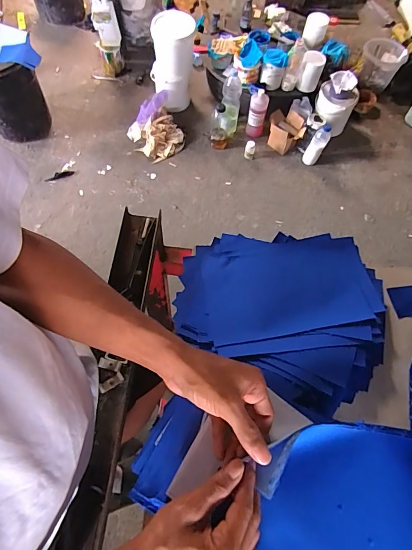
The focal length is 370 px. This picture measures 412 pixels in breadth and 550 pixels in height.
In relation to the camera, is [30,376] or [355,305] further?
[355,305]

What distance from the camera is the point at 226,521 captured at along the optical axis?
330 mm

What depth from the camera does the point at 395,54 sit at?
6.254ft

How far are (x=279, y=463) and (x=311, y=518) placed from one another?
0.231 ft

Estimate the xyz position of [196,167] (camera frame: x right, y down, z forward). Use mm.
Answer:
(-46, -507, 1724)

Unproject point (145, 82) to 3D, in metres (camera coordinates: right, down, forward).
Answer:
(-0.321, -1.010, 1.900)

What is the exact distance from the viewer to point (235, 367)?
1.259ft

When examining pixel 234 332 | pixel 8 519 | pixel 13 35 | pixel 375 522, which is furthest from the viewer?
pixel 13 35

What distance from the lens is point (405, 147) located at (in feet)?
6.033

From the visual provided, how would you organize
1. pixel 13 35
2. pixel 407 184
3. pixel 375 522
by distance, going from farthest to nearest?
pixel 407 184 > pixel 13 35 > pixel 375 522

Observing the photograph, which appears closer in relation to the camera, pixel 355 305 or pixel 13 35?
pixel 355 305

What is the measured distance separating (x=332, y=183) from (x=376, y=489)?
61.10 inches

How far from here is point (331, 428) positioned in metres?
0.406

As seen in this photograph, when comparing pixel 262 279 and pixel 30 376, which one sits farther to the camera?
pixel 262 279

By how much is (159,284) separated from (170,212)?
0.896 metres

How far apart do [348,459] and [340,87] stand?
5.726ft

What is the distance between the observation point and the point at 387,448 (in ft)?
1.349

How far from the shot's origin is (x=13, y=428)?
0.280m

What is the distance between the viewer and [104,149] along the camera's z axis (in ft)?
5.607

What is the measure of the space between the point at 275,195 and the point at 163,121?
25.05 inches

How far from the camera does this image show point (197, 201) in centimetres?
163.1

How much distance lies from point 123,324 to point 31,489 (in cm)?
15.8

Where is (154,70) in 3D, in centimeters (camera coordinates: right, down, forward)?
(-24.8, -98.0, 173.6)
